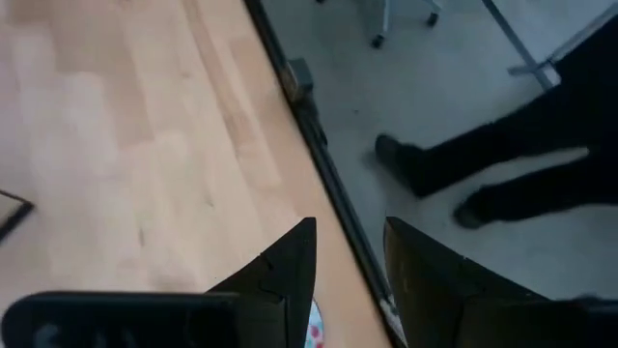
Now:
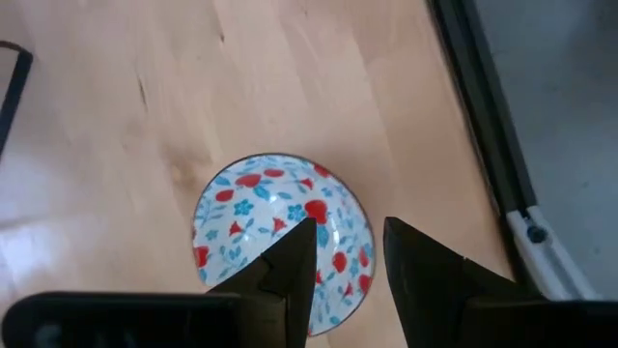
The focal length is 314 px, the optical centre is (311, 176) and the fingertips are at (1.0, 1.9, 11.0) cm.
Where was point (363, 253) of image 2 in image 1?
[313, 332]
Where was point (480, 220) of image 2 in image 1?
[367, 309]
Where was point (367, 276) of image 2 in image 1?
[320, 342]
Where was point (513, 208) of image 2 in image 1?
[381, 298]
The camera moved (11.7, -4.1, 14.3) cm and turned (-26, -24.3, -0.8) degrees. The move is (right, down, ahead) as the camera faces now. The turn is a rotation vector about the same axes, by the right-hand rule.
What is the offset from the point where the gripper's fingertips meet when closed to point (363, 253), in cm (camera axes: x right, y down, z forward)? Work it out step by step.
In image 1: (313, 332)
Lens distortion: small
Without the rotation = (313, 332) rotated by (26, 24.3, 0.8) degrees = (448, 184)
Parallax in x = 448 - 363 = 85 px
Pixels from centre = 448 - 311 = 137 px
Depth = (focal length · move right - pixels from centre · move ahead) / parallax = (314 · 11.7 - 137 · 14.3) / 85 = (3673.8 - 1959.1) / 85 = 1714.7 / 85 = 20.2 cm
Right of the camera = (x - centre x) · depth / focal length = (363 - 311) · 20.2 / 314 = 3.3 cm
Down from the camera = (y - centre y) · depth / focal length = (253 - 176) · 20.2 / 314 = 5.0 cm
From the fingertips = (right, down, depth) - fingertips = (3.3, 5.0, 20.2) - (1.0, 1.9, 11.0) = (2.3, 3.1, 9.2) cm
Between the fingers? no
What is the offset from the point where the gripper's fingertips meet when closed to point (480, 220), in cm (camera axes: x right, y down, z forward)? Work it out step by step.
In image 1: (367, 309)
Lens distortion: small
Without the rotation = (367, 309) rotated by (26, 24.3, 0.8) degrees = (514, 169)
Parallax in y = 169 - 220 = -51 px
Pixels from centre = 169 - 176 = -7 px
Depth = (focal length · move down - pixels from centre · move ahead) / parallax = (314 · (-4.1) - (-7) · 14.3) / (-51) = (-1287.4 - (-100.1)) / (-51) = -1187.3 / (-51) = 23.3 cm
Right of the camera = (x - centre x) · depth / focal length = (480 - 311) · 23.3 / 314 = 12.5 cm
Down from the camera = (y - centre y) · depth / focal length = (220 - 176) · 23.3 / 314 = 3.3 cm
From the fingertips = (right, down, depth) - fingertips = (12.5, 3.3, 23.3) - (1.0, 1.9, 11.0) = (11.5, 1.4, 12.3) cm
Between the fingers? no
